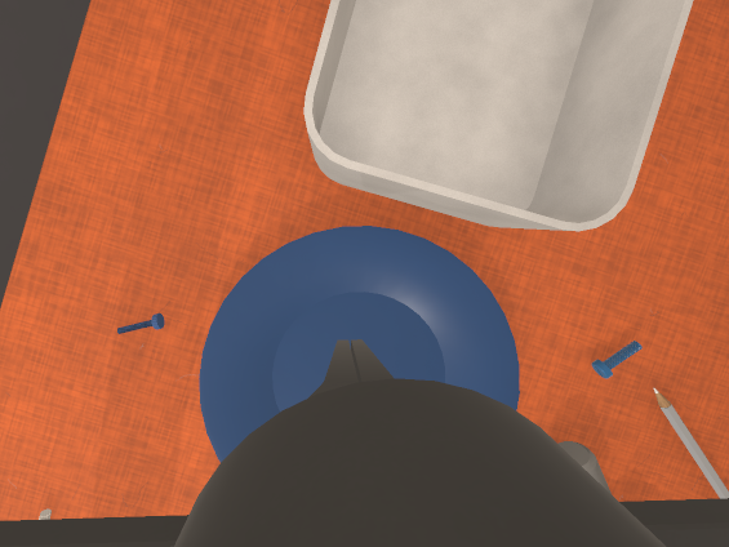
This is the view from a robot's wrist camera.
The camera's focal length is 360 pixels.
<question>What vertical correction in the tool frame aligns the tool tip with the bolt seen at column 616, row 359?
(A) down: 29 millimeters (B) up: 29 millimeters</question>
<answer>(A) down: 29 millimeters</answer>
<question>my fingertips and the bin seen at column 501, row 66: how far apart?
(A) 191 millimeters (B) 102 millimeters</question>
<answer>(A) 191 millimeters</answer>
<question>Is the gripper to the left of the bolt seen at column 154, row 323 in the image?
(A) Yes (B) No</question>
<answer>(B) No</answer>
<question>Is the plate seen at column 350, row 299 still farther away than 40 millimeters along the line the tool tip is pointing?
(A) Yes (B) No</question>
<answer>(A) Yes</answer>
<question>Where's the pencil seen at column 692, row 447 relative to the claw, left or right?
(A) left (B) right</question>
<answer>(B) right</answer>
<question>Looking at the image, how far left or right of the fingertips is pixel column 565, row 336?
(A) left: 145 millimeters (B) right: 145 millimeters</question>
<answer>(B) right: 145 millimeters</answer>
<question>Would a 80 millimeters advance of the TCP along its approach vector fall short of the bolt seen at column 154, row 323?
(A) No (B) Yes</question>
<answer>(A) No</answer>
<question>In the camera on the hand, the pencil seen at column 692, row 447 is how much up or down from the gripper center line?
(A) down: 87 millimeters (B) up: 87 millimeters</question>
<answer>(A) down: 87 millimeters</answer>
